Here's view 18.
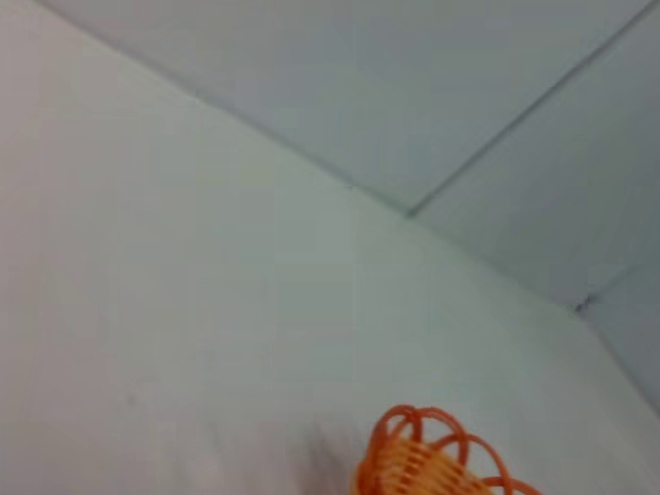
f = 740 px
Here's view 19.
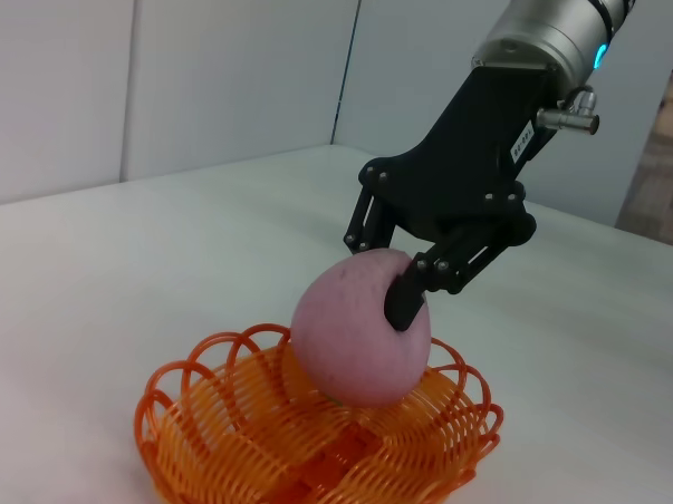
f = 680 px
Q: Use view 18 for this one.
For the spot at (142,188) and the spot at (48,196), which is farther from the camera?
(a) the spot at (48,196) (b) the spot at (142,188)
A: b
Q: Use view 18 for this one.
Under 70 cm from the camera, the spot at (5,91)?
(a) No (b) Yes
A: b
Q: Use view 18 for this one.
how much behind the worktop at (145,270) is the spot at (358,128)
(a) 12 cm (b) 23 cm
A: b
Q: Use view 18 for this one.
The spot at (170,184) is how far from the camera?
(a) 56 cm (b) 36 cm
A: b
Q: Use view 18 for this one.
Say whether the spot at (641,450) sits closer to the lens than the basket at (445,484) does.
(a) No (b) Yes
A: a
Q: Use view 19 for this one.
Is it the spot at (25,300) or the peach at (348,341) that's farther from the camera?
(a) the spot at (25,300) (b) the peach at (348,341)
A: a
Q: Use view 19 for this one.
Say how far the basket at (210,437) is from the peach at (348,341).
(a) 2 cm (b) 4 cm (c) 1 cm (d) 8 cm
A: d
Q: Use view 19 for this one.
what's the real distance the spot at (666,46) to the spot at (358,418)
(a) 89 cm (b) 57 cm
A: b
